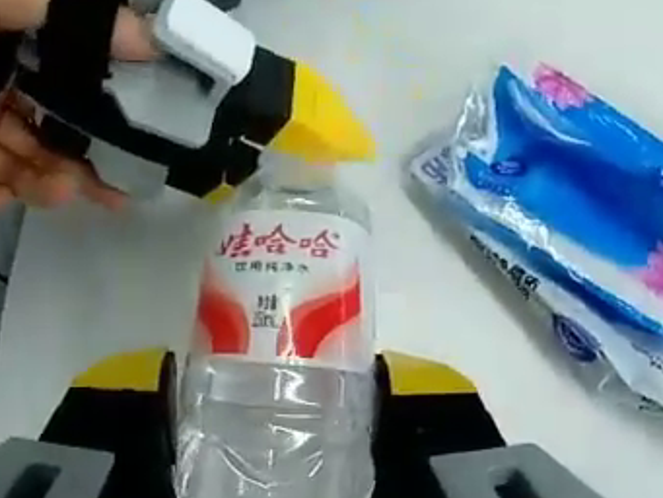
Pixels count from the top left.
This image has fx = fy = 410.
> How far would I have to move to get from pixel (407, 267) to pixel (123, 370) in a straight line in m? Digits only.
0.117
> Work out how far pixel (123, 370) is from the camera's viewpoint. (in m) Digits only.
0.090
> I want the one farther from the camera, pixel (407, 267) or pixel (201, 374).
pixel (407, 267)
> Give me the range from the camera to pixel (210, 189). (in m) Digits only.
0.180
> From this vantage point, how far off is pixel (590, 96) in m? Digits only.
0.179
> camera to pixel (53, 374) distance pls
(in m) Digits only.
0.148
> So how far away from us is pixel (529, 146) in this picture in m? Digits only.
0.161
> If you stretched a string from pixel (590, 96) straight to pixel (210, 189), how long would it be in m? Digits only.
0.203
